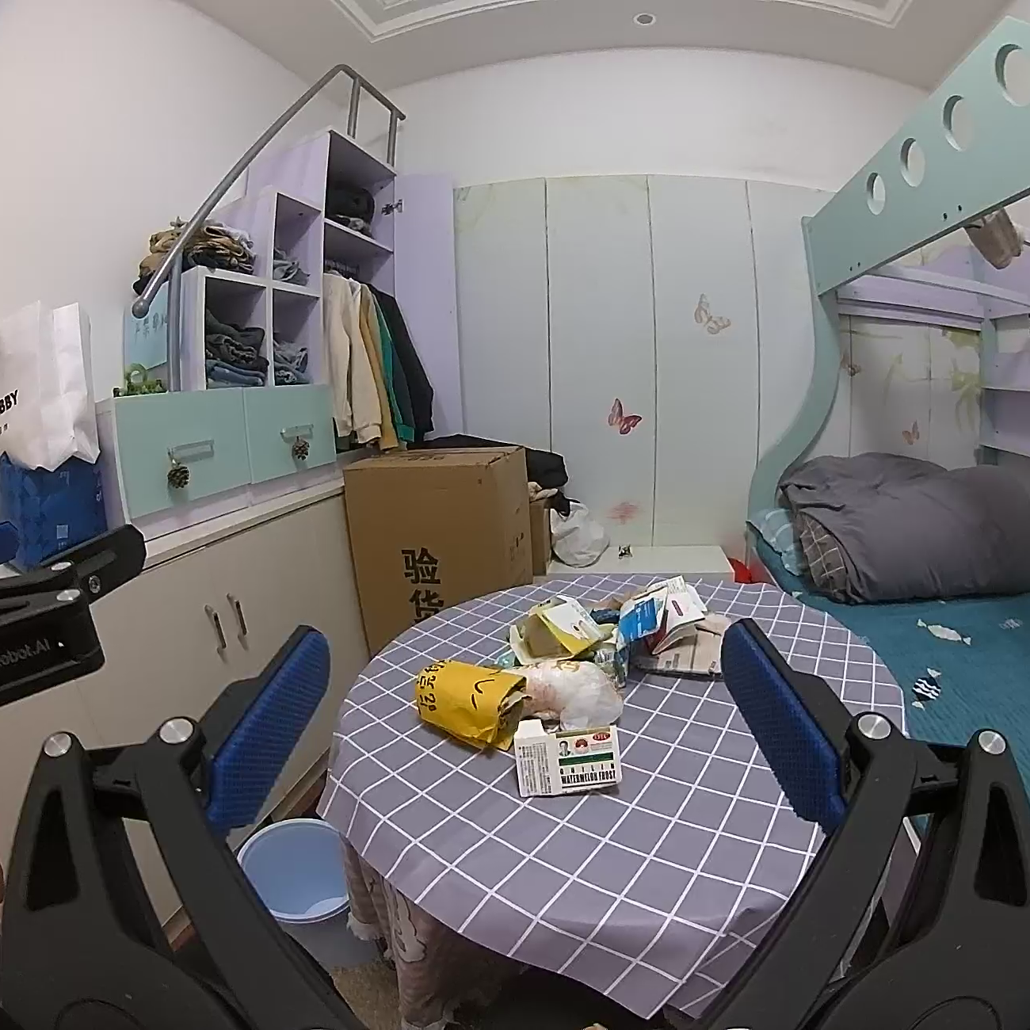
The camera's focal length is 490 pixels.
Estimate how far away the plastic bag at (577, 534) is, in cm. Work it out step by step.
Actual size: about 19.5 cm
Edges: (552, 543), (603, 526)
Apparent size = sqrt((603 - 552)^2 + (543 - 526)^2) = 54 px
Depth = focal length * actual size / apparent size = 490 * 19.5 / 54 = 176.9 cm
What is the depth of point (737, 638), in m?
0.104
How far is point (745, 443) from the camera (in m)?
1.683
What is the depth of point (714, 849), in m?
0.230
